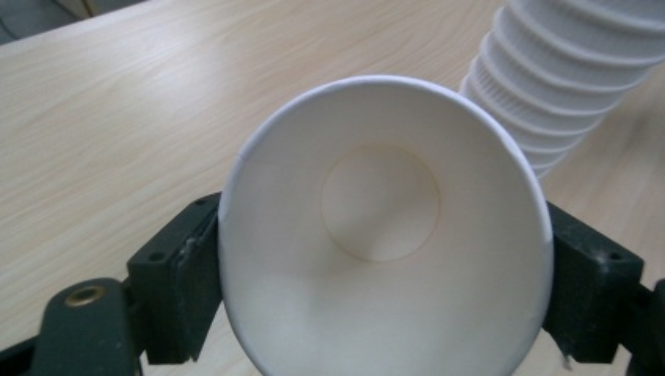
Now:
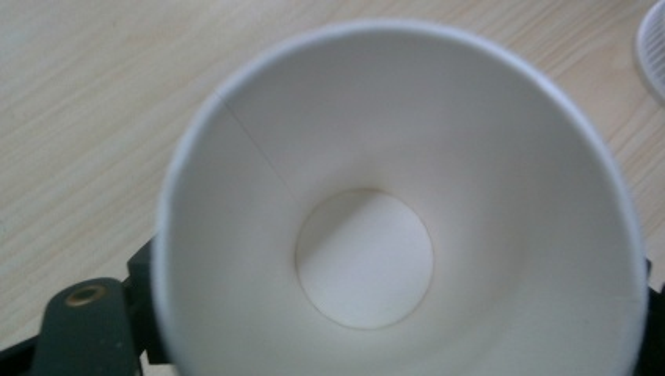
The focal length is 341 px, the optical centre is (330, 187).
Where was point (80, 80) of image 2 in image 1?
[47, 192]
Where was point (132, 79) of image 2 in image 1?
[89, 190]
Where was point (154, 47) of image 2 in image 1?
[109, 169]
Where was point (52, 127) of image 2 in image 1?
[17, 225]
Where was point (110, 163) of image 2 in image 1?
[62, 250]
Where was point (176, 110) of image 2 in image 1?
[120, 211]
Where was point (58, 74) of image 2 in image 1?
[29, 188]
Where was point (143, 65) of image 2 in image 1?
[99, 181]
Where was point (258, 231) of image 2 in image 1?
hidden
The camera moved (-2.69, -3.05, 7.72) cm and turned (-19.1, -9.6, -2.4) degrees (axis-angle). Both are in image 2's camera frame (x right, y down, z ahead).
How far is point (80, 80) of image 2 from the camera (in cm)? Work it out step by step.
Match in image 1: (47, 192)
Lens distortion: small
Corrected for the turn = (47, 192) rotated by (19.1, 9.6, 2.4) degrees = (123, 70)
Parallax in x = 123 - 80 = 43 px
Pixels from centre = 123 - 330 = -207 px
Depth = (focal length · move right - pixels from centre · move ahead) / parallax = (341 · (-2.69) - (-207) · 7.72) / 43 = (-917.29 - (-1598.04)) / 43 = 680.75 / 43 = 15.8 cm
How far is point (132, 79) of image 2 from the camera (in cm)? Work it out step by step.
Match in image 1: (89, 190)
Lens distortion: small
Corrected for the turn = (89, 190) rotated by (19.1, 9.6, 2.4) degrees = (158, 69)
Parallax in x = 158 - 132 = 26 px
Pixels from centre = 158 - 330 = -172 px
Depth = (focal length · move right - pixels from centre · move ahead) / parallax = (341 · (-2.69) - (-172) · 7.72) / 26 = (-917.29 - (-1327.84)) / 26 = 410.55 / 26 = 15.8 cm
